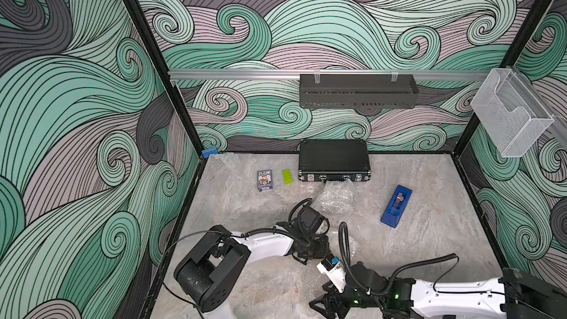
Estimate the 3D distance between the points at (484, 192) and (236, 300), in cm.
100.8
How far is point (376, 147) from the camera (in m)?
1.269
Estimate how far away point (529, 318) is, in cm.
41.2
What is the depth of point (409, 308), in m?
0.557
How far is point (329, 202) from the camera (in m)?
0.970
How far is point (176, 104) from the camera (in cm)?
105.4
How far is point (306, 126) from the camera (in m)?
1.182
